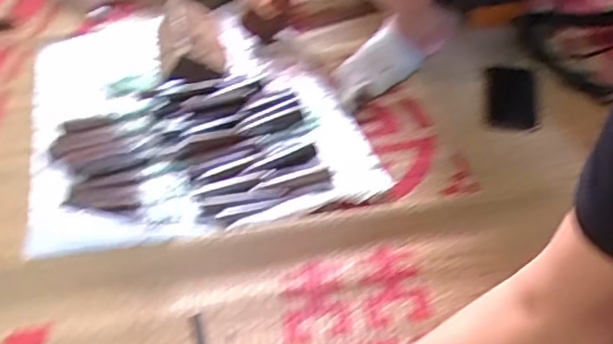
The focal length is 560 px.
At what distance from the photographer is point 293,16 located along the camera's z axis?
3.504 ft

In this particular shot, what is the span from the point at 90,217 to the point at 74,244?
41 millimetres

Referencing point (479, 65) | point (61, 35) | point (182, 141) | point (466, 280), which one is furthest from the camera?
point (61, 35)

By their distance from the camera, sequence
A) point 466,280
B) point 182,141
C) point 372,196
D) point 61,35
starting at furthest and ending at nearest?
point 61,35
point 182,141
point 372,196
point 466,280

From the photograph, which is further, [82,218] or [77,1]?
[77,1]

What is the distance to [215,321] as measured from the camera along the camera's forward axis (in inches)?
25.21

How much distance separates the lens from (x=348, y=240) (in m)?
0.695

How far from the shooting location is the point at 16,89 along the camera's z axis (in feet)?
3.225

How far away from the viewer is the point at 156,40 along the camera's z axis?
0.985m

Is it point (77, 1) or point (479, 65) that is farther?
point (77, 1)

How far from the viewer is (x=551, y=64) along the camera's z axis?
34.90 inches

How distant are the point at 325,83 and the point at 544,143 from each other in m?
0.348

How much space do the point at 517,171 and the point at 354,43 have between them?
0.394m

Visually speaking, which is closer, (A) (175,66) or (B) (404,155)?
(B) (404,155)

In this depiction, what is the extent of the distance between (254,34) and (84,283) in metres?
0.535

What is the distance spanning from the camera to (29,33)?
1061mm

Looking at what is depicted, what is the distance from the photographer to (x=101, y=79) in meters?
0.946

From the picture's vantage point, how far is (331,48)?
3.317 ft

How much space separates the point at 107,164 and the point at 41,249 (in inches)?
6.88

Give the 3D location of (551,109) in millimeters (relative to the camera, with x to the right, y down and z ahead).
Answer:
(358, -91, 816)

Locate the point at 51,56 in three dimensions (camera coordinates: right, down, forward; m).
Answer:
(-0.459, -0.207, 1.002)

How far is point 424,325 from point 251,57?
578 mm

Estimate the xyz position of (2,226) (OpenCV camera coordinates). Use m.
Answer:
(-0.417, 0.074, 0.763)
